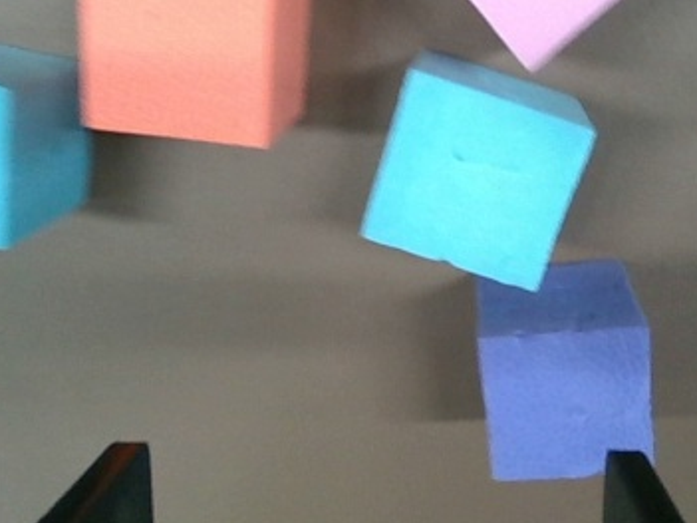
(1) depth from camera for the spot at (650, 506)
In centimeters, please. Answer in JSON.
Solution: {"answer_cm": 12.6}
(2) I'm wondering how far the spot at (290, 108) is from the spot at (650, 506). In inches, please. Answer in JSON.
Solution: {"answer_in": 7.6}
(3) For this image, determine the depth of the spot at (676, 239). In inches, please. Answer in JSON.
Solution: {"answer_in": 11.8}
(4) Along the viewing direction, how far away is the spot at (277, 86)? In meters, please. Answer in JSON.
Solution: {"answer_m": 0.251}
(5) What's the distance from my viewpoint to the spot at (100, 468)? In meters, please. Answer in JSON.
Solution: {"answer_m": 0.145}
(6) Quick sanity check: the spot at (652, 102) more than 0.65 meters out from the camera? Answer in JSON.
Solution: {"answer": false}
